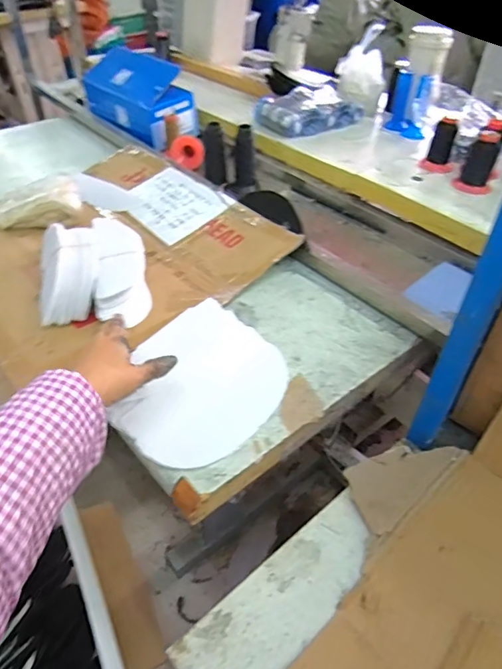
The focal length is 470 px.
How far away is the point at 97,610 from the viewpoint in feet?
1.808

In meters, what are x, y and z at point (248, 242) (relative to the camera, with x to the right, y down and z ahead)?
(-0.004, -0.157, 0.812)

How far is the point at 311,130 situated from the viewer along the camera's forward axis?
1075 millimetres

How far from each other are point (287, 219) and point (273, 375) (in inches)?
13.58

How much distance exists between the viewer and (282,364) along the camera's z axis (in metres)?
0.636

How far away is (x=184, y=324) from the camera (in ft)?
2.171

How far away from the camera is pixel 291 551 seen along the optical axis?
51.1 centimetres

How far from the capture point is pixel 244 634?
455 mm

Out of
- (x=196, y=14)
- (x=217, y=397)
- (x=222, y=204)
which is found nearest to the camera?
(x=217, y=397)

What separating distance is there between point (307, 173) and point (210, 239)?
0.308m

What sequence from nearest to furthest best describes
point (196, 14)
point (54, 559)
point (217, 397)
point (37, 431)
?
point (37, 431)
point (217, 397)
point (54, 559)
point (196, 14)

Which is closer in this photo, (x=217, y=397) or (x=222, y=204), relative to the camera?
(x=217, y=397)

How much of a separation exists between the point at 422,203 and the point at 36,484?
76.0 centimetres

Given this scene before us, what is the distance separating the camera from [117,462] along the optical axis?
127.2 centimetres

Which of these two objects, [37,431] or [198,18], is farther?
[198,18]

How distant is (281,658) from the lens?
17.24 inches

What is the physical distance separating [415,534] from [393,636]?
0.350ft

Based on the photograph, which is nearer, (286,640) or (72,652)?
(286,640)

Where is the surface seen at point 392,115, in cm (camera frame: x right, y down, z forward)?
(34.2, -52.7, 114.4)

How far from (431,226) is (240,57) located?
107.6 centimetres

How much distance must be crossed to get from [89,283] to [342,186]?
1.769ft

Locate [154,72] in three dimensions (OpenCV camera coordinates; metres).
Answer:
(-0.220, -0.597, 1.080)

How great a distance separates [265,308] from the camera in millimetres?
727
